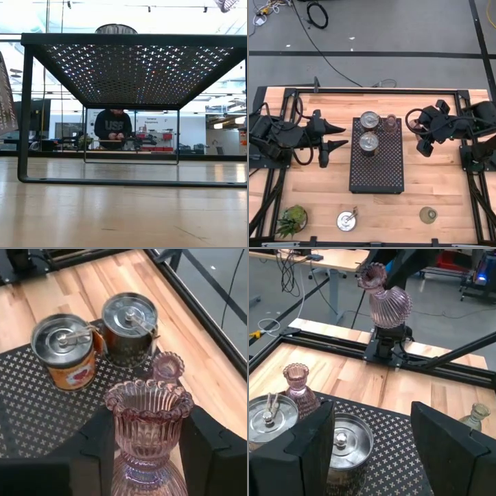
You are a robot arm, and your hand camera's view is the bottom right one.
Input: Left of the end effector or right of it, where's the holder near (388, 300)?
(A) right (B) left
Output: A
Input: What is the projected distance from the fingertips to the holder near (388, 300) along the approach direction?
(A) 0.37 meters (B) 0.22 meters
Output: B
